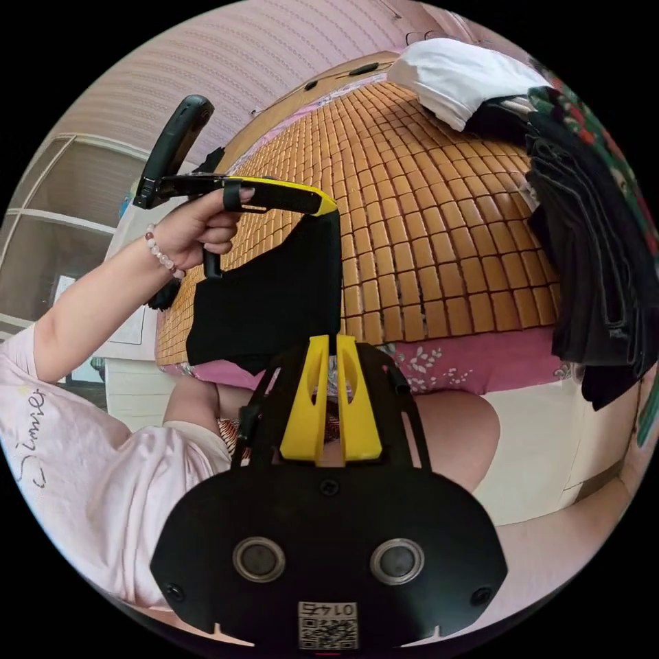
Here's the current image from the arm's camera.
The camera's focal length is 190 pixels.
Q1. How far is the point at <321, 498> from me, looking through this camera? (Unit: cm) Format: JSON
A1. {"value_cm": 4.1}

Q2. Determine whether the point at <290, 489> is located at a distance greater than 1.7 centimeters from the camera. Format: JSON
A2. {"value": true}

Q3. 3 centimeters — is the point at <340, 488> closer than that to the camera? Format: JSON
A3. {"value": false}

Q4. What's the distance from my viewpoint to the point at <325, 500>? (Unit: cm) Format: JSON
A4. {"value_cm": 4.1}

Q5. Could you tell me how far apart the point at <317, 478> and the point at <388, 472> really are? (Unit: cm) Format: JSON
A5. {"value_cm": 2.1}

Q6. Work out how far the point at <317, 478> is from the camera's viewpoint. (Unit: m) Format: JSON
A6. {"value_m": 0.046}

